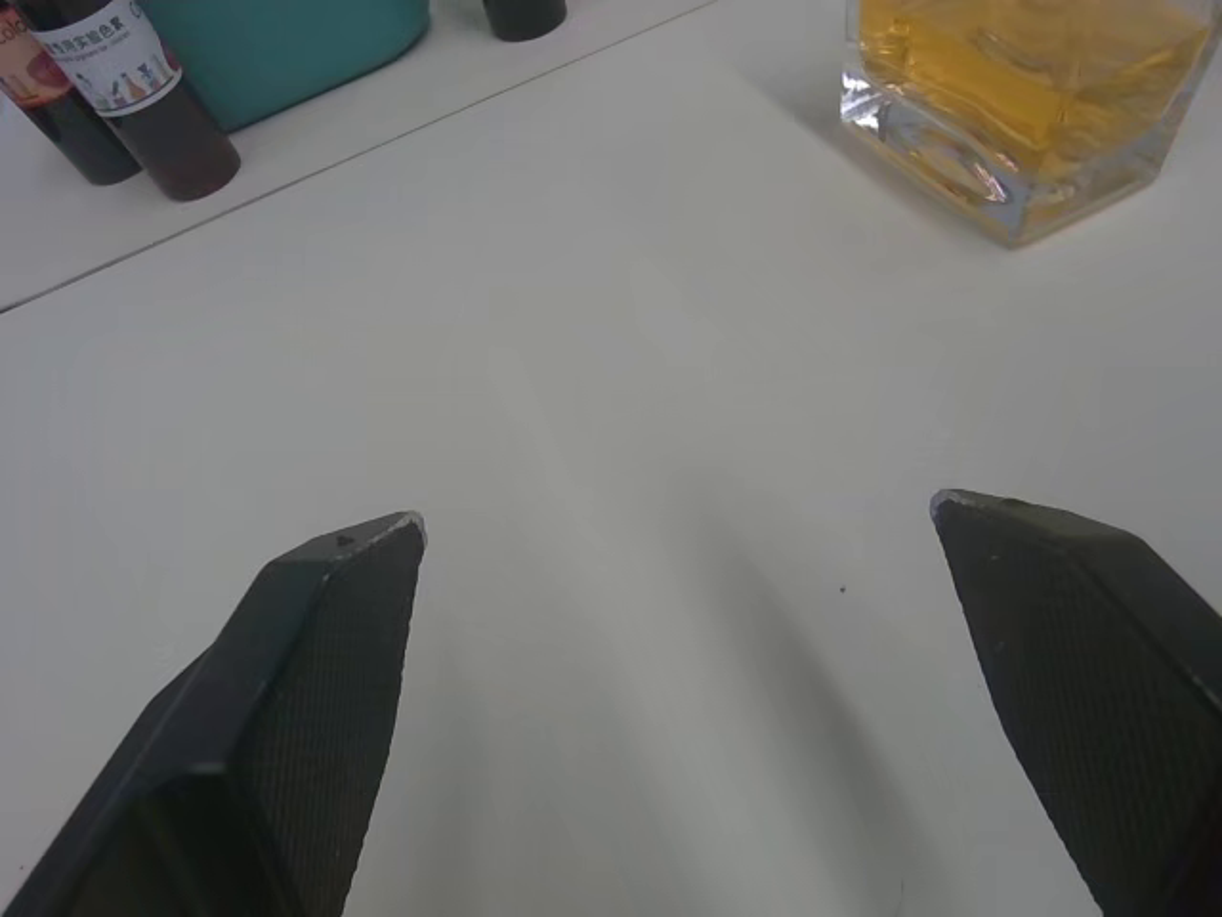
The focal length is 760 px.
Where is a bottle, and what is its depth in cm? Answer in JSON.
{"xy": [104, 42], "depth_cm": 27.3}
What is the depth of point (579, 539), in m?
0.181
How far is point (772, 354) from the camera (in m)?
0.207
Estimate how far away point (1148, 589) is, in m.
0.066
